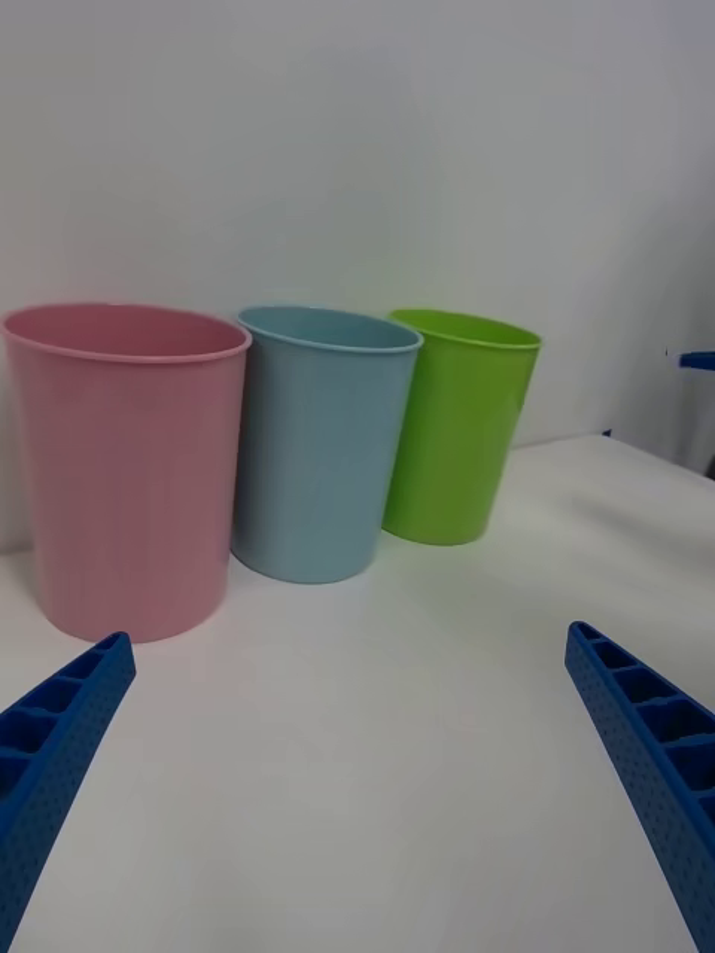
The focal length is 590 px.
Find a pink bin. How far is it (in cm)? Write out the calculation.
Location: (128, 462)
Endpoints: (26, 473), (234, 473)
Apparent span = 234 - 26 = 208 px
Real span ≈ 14.3 cm
Distance = focal length * real span / apparent span = 590 * 14.3 / 208 = 40.6 cm
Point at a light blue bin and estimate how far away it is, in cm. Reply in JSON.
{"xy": [323, 438], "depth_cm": 47.8}
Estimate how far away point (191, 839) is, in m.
0.317
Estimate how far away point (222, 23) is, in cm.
45.3
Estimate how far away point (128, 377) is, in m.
0.358
